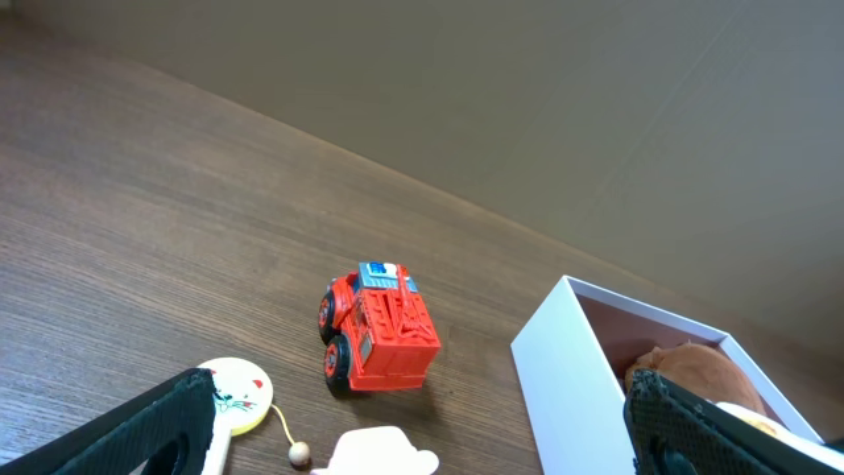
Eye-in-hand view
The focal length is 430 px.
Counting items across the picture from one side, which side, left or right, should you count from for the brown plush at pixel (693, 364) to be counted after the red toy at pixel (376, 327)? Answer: left
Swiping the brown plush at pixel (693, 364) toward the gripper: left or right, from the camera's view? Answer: left
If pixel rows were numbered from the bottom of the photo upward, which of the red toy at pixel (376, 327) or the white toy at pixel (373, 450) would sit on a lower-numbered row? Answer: the white toy
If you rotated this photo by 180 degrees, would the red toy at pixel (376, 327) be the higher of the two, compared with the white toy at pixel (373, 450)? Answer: no
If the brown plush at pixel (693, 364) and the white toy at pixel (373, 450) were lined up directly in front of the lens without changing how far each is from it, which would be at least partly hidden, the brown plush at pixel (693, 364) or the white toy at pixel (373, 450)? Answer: the brown plush
